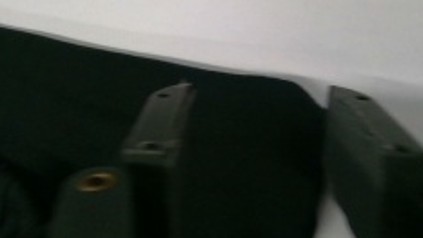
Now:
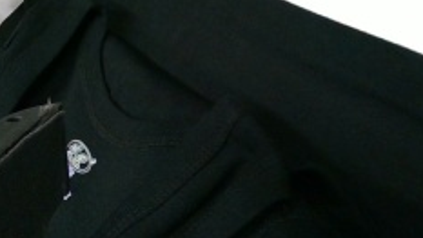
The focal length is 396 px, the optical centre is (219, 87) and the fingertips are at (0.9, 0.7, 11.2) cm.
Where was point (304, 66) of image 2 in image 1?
[85, 105]
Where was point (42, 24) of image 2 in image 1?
out of view
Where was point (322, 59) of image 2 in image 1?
[99, 93]
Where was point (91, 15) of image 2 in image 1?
out of view
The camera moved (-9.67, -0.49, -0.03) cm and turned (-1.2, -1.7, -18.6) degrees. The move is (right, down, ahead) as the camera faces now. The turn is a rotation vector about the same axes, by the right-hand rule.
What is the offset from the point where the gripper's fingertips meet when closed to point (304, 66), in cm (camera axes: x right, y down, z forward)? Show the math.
Same point in image 1: (85, 105)
Lens distortion: small
With the camera's turn undone = (85, 105) rotated by (1.2, 1.7, 18.6) degrees = (100, 55)
Shift in x = 100 - 304 = -204 px
Pixels from centre = 100 - 219 = -119 px
Depth = (focal length * move right - pixels from centre * move ahead) / shift = (396 * (-9.67) - (-119) * (-0.03)) / (-204) = (-3829.32 - 3.57) / (-204) = -3832.89 / (-204) = 18.8 cm
Right of the camera = (x - centre x) * depth / focal length = (304 - 219) * 18.8 / 396 = 4.0 cm
Down from the camera = (y - centre y) * depth / focal length = (66 - 87) * 18.8 / 396 = -1.0 cm
Offset = (right, down, depth) - fingertips = (4.0, -1.0, 18.8) - (0.9, 0.7, 11.2) = (3.1, -1.7, 7.6) cm
Between the fingers? no
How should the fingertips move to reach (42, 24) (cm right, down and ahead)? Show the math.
Same point in image 1: out of view, so can't triangulate
Estimated depth ≈ 26.4 cm
Right of the camera = (x - centre x) * depth / focal length = (42 - 219) * 26.4 / 396 = -11.8 cm
Down from the camera = (y - centre y) * depth / focal length = (24 - 87) * 26.4 / 396 = -4.2 cm
Offset = (right, down, depth) - fingertips = (-11.8, -4.2, 26.4) - (0.9, 0.7, 11.2) = (-12.7, -4.9, 15.2) cm
Between the fingers? no
